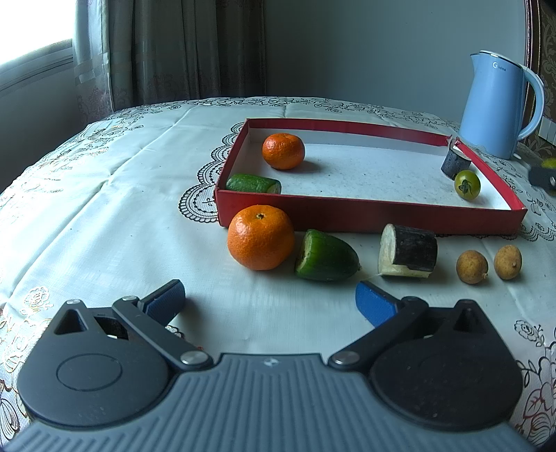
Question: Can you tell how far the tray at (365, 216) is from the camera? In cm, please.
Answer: 17.9 centimetres

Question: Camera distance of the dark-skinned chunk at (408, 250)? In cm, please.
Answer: 14.2 centimetres

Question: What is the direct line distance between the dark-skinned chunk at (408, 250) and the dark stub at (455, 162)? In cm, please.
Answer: 20.7 centimetres

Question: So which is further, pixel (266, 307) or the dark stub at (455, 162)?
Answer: the dark stub at (455, 162)

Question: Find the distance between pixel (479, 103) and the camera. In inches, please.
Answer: 14.8 inches

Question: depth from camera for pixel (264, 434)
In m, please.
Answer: 0.037 metres

